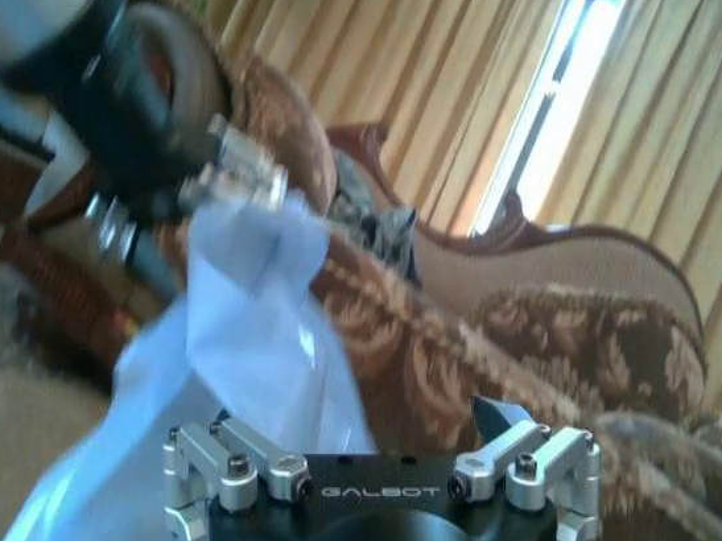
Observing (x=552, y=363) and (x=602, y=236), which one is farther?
(x=602, y=236)

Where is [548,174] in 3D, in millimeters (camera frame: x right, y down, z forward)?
(1007, -386, 2338)

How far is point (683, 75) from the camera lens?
2.31m

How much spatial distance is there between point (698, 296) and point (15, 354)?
109.16 inches

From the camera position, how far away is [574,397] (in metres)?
1.29

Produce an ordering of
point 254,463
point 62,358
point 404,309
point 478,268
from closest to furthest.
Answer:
point 254,463 < point 404,309 < point 62,358 < point 478,268

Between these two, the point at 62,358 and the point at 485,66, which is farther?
the point at 485,66

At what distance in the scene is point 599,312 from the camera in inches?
55.15

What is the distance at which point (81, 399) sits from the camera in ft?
2.72

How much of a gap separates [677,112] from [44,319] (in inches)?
110.92

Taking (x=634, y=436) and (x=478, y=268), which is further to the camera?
(x=478, y=268)

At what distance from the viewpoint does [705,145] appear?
7.464 feet

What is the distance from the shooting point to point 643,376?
1.34 m

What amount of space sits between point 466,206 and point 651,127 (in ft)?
3.32

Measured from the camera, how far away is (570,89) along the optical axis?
2393 millimetres

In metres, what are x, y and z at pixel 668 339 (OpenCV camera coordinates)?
(0.973, 0.165, 1.387)

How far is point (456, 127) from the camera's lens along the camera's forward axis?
2.37 m

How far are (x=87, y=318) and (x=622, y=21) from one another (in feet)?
8.91

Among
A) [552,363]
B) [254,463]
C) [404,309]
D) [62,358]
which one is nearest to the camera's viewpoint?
[254,463]

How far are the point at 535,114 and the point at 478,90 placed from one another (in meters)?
0.35

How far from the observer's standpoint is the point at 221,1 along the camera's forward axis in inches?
99.12

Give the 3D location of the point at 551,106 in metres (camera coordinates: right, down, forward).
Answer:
(1.051, -0.683, 2.404)

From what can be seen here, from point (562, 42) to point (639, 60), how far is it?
390 mm
